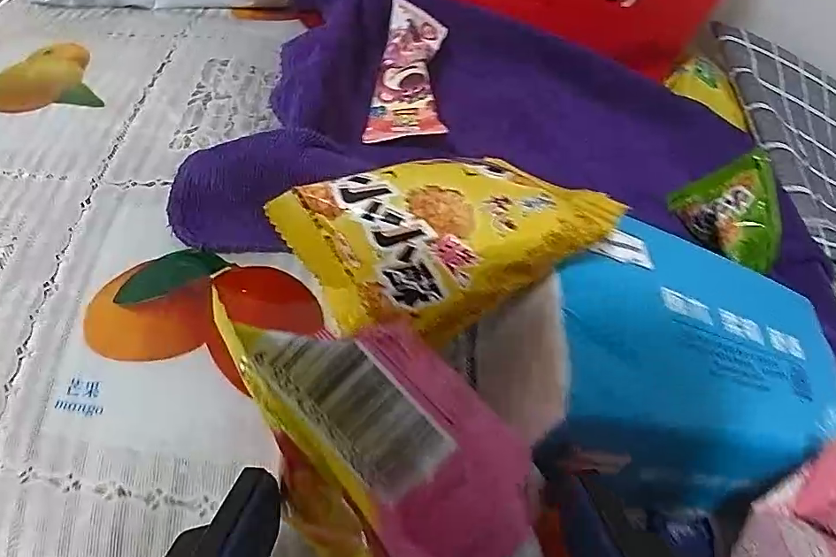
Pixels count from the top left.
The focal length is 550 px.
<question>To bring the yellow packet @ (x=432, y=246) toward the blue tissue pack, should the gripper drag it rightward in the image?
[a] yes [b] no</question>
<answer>a</answer>
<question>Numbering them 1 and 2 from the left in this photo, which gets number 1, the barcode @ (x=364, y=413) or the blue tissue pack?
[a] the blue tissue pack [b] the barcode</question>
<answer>b</answer>
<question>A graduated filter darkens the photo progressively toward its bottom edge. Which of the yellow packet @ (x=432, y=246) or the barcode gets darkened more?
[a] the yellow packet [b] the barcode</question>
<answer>b</answer>
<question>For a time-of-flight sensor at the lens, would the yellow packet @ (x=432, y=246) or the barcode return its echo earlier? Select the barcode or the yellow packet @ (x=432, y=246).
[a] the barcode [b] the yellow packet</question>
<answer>a</answer>
